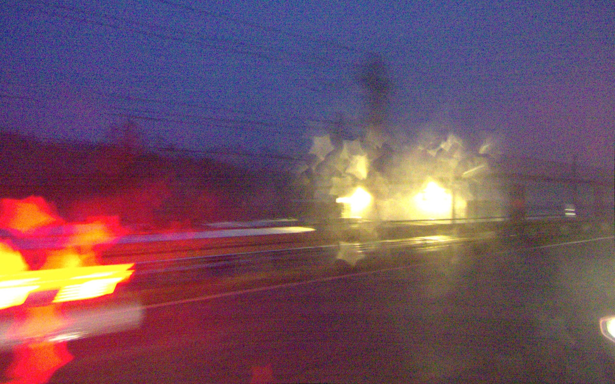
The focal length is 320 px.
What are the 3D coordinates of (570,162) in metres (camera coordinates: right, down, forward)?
(43.04, -5.05, 52.13)

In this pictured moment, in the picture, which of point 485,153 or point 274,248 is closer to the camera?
point 274,248

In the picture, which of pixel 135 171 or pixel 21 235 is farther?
pixel 135 171

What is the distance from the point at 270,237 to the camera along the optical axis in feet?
19.9

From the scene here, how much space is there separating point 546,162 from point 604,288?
5390cm

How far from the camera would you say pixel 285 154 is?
1186 cm

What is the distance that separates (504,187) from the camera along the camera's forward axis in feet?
141

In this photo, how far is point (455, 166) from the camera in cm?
4758

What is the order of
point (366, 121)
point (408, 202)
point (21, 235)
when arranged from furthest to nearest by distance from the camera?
point (408, 202) > point (366, 121) > point (21, 235)

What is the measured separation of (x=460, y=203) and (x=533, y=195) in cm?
1062

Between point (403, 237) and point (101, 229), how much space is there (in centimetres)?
718

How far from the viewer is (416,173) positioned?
54.0m

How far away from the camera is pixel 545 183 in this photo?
160ft

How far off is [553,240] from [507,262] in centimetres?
511

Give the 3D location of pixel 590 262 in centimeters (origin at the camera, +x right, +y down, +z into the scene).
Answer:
(681, 160, 765)

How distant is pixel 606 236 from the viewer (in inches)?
502

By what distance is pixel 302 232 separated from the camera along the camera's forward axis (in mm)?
6493

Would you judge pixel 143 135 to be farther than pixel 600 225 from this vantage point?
Yes

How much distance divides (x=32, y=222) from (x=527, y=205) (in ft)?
181

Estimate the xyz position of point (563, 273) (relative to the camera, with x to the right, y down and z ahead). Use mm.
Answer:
(5265, 1584, 6536)

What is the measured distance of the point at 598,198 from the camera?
6074cm

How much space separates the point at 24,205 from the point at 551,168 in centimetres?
6213

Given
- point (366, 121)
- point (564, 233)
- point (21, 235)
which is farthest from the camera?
point (564, 233)
